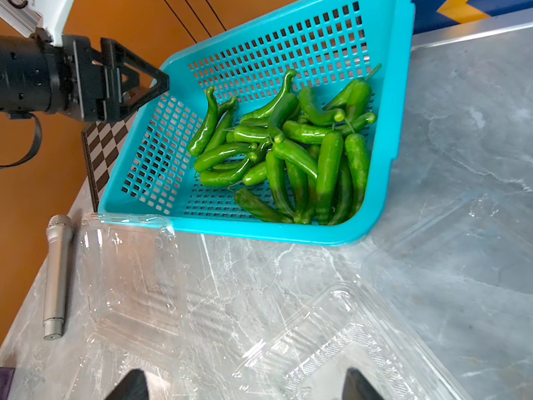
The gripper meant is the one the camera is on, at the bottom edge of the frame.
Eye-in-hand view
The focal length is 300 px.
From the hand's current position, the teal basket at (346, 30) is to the right.
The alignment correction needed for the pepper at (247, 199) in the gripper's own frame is 0.3 cm right and 6.4 cm down.
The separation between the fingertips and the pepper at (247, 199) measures 28.4 cm.
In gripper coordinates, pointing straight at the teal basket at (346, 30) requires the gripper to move up.
